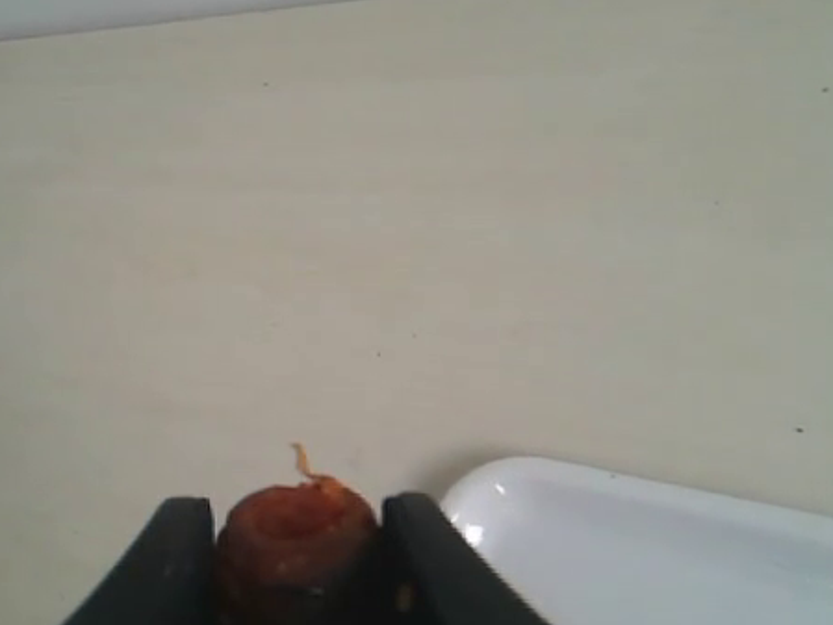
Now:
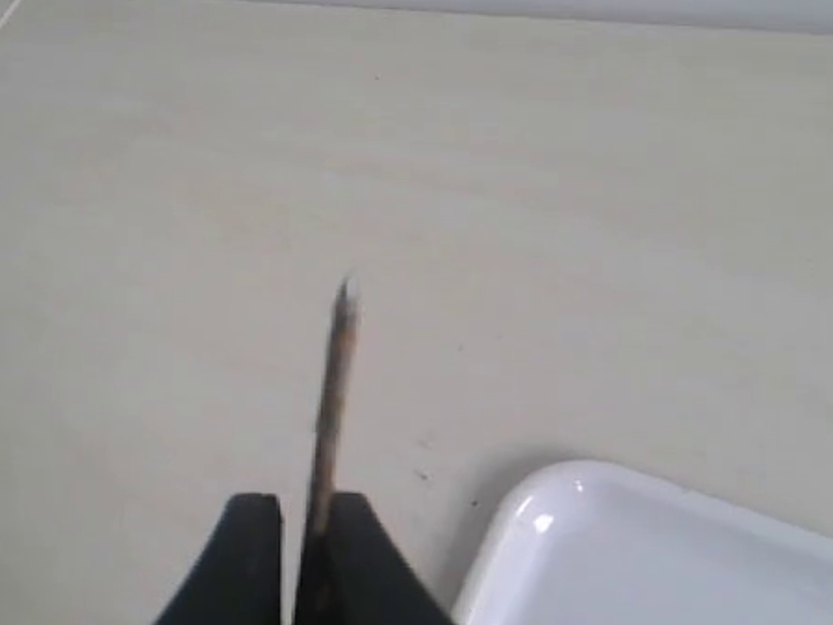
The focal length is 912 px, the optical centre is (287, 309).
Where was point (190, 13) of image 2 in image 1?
[80, 51]
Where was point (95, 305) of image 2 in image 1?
[18, 367]
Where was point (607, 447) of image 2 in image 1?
[535, 439]
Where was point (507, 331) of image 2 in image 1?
[422, 330]
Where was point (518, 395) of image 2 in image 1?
[441, 397]
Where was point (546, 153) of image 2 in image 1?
[440, 135]
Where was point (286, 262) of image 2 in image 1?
[198, 292]
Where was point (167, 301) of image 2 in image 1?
[87, 352]
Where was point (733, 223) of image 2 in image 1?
[634, 179]
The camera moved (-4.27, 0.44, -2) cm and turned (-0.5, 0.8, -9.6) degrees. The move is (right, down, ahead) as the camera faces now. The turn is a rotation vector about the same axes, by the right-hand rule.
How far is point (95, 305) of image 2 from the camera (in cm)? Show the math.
In image 1: (18, 367)
Lens distortion: small
Without the rotation = (18, 367) rotated by (0.5, -0.8, 9.6) degrees = (-1, 312)
Shift in x = -1 - 95 = -96 px
Pixels from centre = -1 - 287 = -288 px
Depth = (focal length · move right - pixels from centre · move ahead) / shift = (912 · (-4.27) - (-288) · (-2)) / (-96) = (-3894.24 - 576) / (-96) = -4470.24 / (-96) = 46.6 cm
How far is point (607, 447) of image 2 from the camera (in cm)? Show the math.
In image 1: (535, 439)
Lens distortion: small
Without the rotation = (535, 439) rotated by (0.5, -0.8, 9.6) degrees = (497, 469)
Shift in x = 497 - 607 = -110 px
Pixels from centre = 497 - 287 = 210 px
Depth = (focal length · move right - pixels from centre · move ahead) / shift = (912 · (-4.27) - 210 · (-2)) / (-110) = (-3894.24 - (-420)) / (-110) = -3474.24 / (-110) = 31.6 cm
